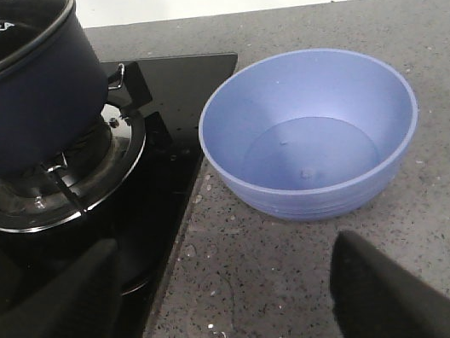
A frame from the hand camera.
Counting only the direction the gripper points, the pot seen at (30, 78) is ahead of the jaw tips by 187 millimetres.
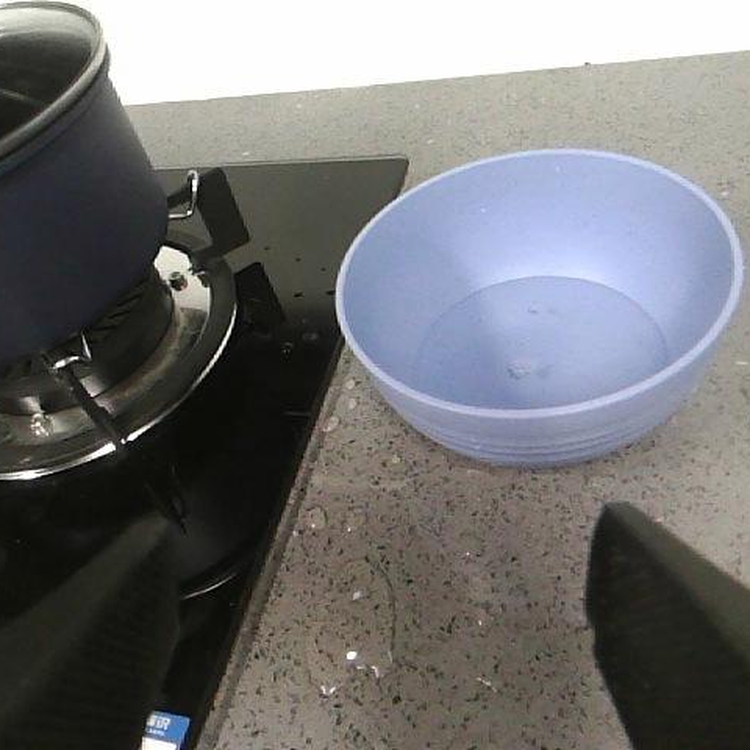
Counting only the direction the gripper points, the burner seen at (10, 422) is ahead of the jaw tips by 241 millimetres.
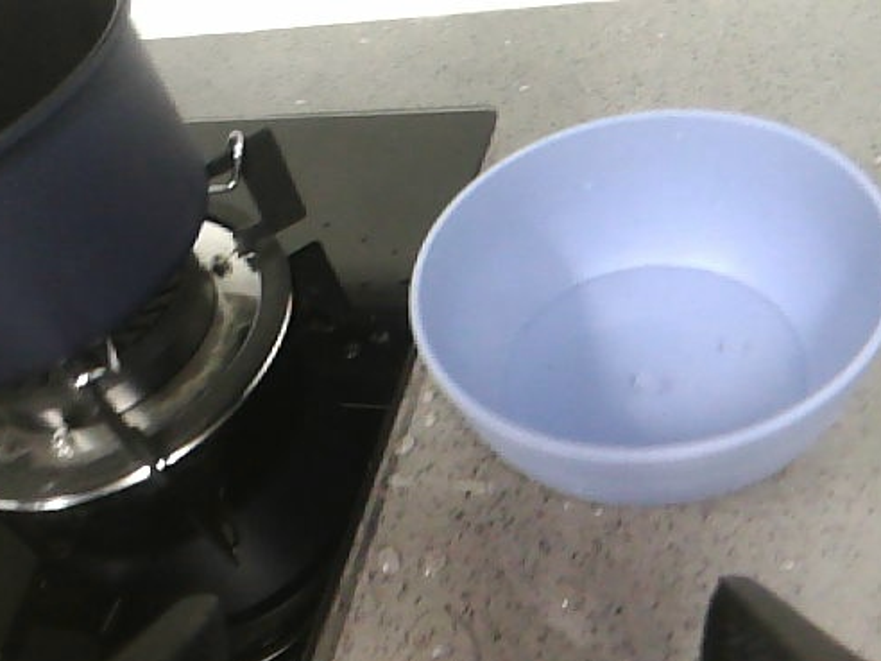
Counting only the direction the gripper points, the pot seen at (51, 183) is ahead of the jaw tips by 179 millimetres.
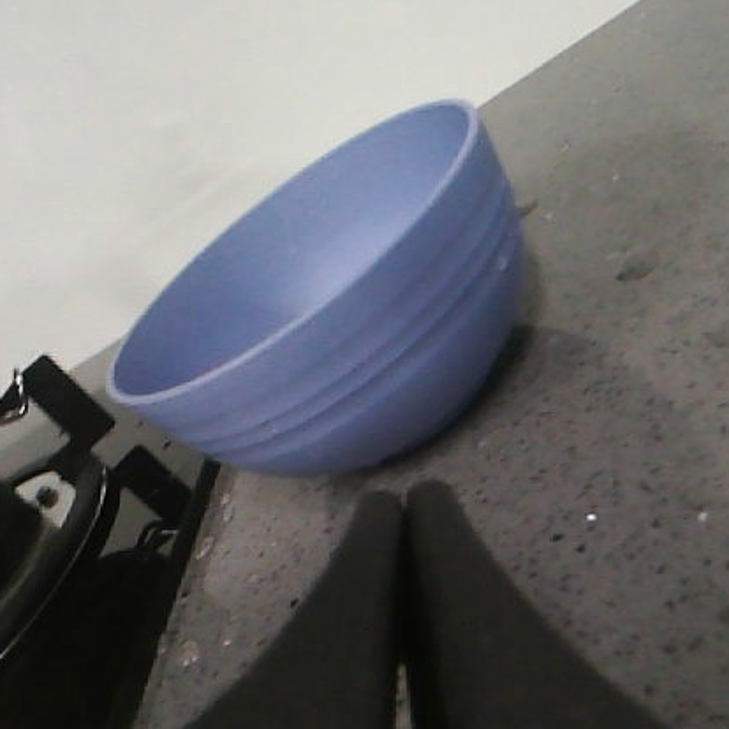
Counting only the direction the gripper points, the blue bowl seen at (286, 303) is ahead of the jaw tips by 232 millimetres.
